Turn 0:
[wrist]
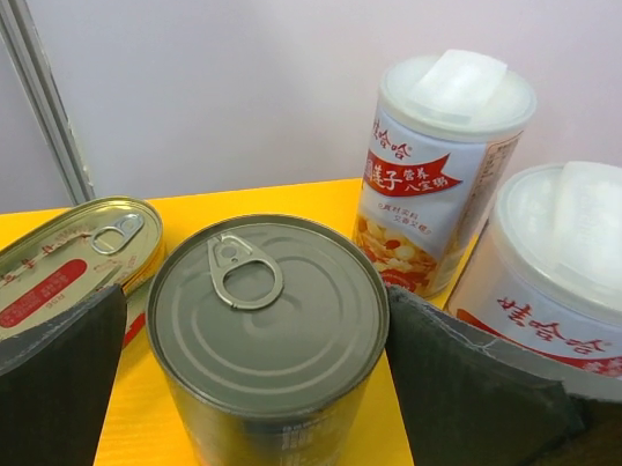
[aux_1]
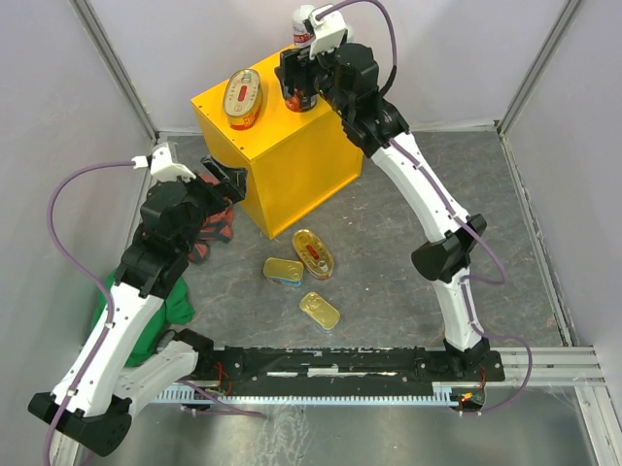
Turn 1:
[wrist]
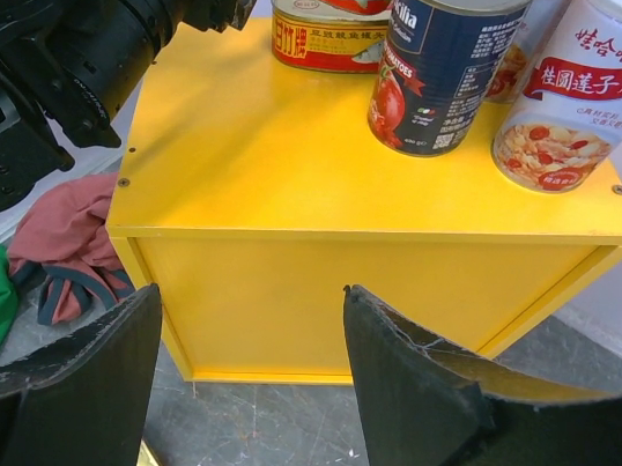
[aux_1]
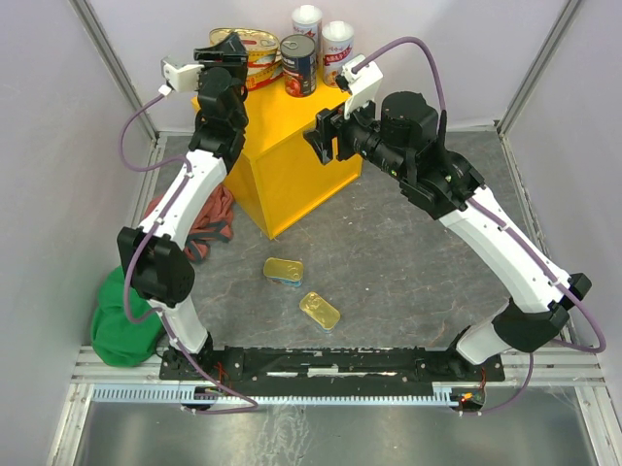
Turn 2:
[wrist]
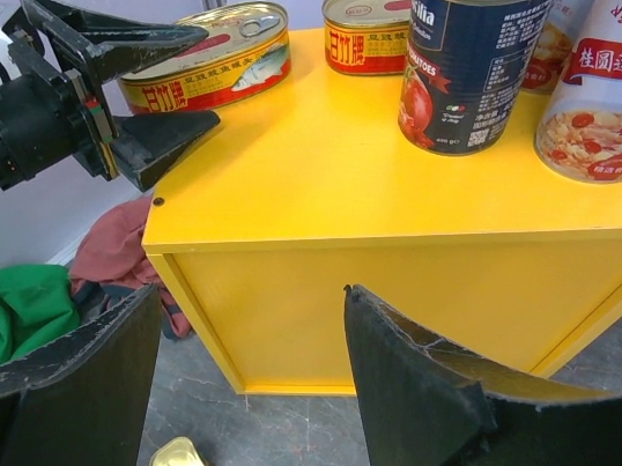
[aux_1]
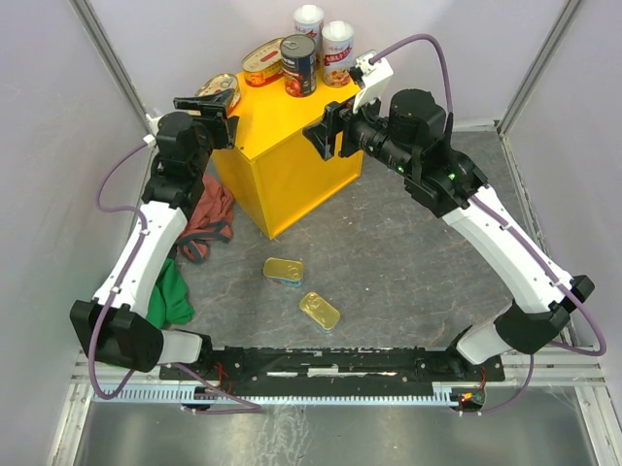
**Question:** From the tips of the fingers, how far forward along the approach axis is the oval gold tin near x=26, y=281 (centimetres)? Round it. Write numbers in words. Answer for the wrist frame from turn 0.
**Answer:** Five centimetres

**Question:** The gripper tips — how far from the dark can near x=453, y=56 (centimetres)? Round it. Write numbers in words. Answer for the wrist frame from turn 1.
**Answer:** Twenty centimetres

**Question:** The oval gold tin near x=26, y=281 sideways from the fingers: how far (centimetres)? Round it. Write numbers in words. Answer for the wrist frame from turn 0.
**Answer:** Twelve centimetres left

